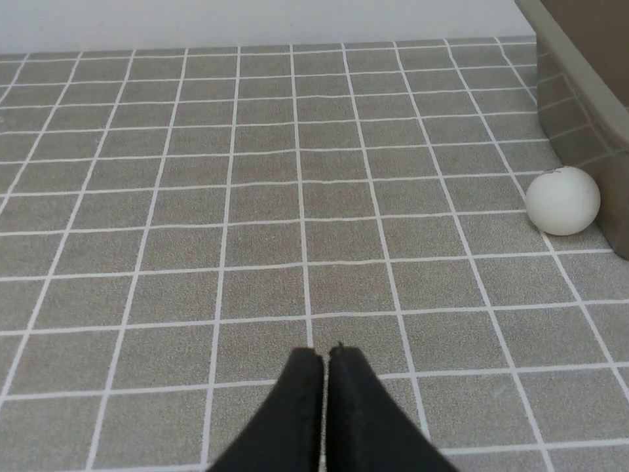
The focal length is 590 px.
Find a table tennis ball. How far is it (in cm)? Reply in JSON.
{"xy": [562, 201], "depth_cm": 35.0}
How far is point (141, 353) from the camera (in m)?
0.298
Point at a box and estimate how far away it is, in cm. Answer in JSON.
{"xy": [612, 124], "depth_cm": 29.5}
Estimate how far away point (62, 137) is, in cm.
43.7
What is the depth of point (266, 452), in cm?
7.7
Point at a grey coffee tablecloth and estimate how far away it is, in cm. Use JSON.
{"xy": [259, 196], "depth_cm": 38.6}
